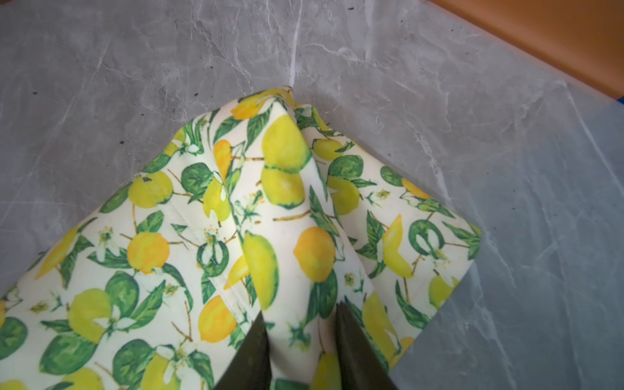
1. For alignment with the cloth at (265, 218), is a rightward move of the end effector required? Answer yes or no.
No.
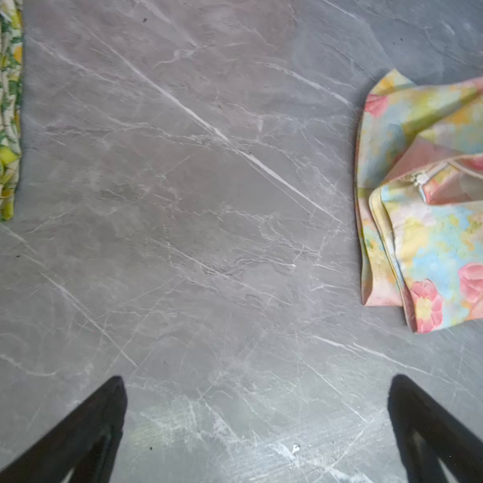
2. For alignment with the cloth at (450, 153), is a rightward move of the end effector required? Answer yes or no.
Yes.
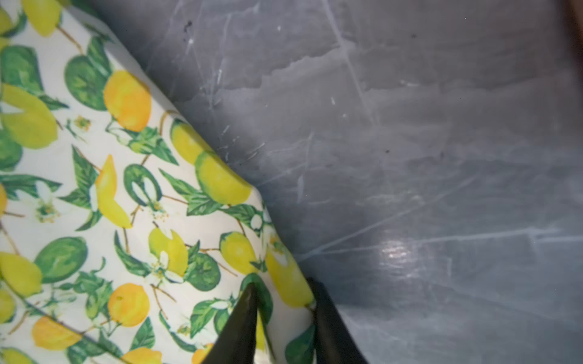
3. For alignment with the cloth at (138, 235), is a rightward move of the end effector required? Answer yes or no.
No.
